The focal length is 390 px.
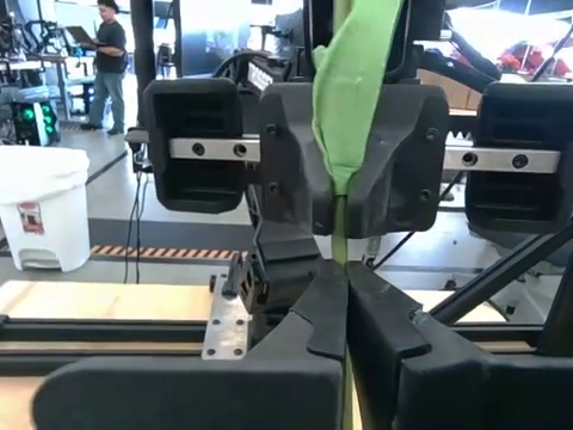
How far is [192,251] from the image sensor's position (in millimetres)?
2326

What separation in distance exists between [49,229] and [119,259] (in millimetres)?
389

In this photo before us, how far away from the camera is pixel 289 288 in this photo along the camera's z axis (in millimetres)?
389

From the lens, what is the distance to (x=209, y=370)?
0.113 ft

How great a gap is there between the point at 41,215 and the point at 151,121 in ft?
7.03

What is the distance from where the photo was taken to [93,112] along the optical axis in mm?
4259

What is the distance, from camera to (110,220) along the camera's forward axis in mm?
2728

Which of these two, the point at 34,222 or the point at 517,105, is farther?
the point at 34,222

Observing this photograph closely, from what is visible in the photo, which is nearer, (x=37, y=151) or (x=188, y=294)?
(x=188, y=294)

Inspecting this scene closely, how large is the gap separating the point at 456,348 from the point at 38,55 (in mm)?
4877

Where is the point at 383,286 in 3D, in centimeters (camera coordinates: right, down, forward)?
(2.2, 1.6, 8.6)

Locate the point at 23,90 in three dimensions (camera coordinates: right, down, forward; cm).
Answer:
(-255.6, -121.4, 388.8)

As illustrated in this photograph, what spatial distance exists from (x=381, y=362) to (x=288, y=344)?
1.8 centimetres

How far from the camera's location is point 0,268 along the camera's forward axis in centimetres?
220.3

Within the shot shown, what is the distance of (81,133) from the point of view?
4525 mm

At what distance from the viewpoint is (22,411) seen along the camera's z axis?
38.7cm

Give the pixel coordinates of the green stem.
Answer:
(339, 227)

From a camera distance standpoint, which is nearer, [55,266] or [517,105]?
[517,105]
